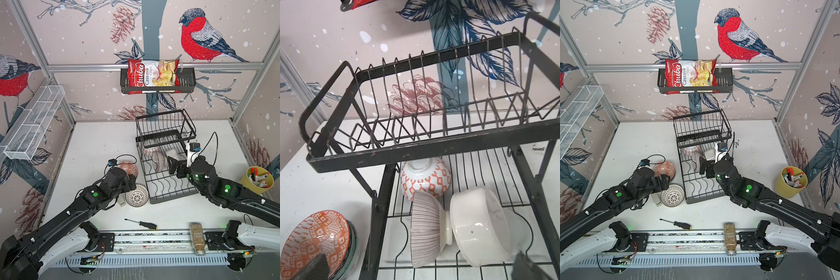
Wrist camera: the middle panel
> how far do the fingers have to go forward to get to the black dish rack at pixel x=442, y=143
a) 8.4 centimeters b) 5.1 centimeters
a) 8.4 centimeters
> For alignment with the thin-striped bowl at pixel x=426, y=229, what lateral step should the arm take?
right 1.0 centimeters
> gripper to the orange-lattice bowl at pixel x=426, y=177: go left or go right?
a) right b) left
a) right
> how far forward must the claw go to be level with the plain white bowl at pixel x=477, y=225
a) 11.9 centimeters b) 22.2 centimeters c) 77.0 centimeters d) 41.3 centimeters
a) 11.9 centimeters
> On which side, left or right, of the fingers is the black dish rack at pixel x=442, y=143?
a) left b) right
b) right
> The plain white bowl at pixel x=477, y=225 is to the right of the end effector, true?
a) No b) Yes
b) Yes
